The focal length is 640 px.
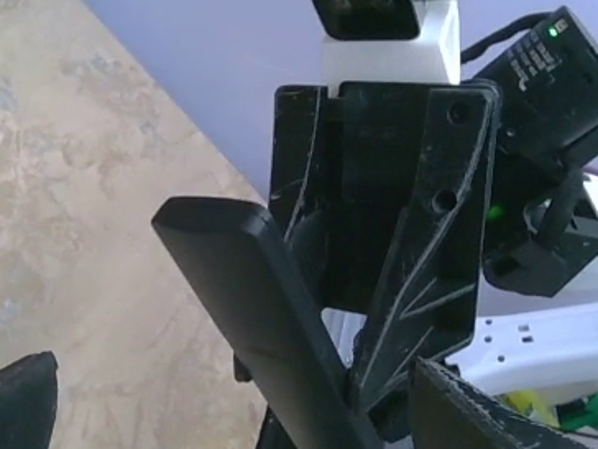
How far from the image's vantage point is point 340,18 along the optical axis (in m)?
0.267

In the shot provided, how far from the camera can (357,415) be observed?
0.210 metres

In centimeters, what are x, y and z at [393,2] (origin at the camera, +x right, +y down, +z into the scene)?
(3.6, -8.4, 25.2)

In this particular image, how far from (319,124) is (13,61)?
1.261 feet

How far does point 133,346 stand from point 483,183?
0.322 meters

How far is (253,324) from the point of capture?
0.628 ft

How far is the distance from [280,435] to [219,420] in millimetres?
64

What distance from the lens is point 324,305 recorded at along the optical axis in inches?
11.60

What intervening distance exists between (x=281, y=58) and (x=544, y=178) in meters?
0.429

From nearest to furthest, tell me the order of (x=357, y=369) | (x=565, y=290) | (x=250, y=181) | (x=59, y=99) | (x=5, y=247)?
(x=357, y=369)
(x=565, y=290)
(x=5, y=247)
(x=59, y=99)
(x=250, y=181)

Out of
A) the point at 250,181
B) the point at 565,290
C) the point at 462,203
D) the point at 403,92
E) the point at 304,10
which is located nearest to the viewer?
the point at 462,203

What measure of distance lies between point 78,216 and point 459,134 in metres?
0.356

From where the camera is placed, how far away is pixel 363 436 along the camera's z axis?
0.739 feet

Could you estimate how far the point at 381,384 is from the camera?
0.716 feet

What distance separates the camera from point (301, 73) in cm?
71.3

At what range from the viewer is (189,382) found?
19.86 inches

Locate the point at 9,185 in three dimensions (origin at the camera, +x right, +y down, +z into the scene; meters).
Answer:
(-0.215, -0.029, 0.465)

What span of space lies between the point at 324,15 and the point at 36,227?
0.966 feet

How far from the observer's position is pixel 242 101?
0.739m

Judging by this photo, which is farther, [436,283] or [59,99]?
[59,99]

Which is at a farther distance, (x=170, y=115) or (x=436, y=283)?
(x=170, y=115)

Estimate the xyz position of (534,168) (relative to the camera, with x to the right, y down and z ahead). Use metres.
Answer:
(0.119, -0.028, 0.332)
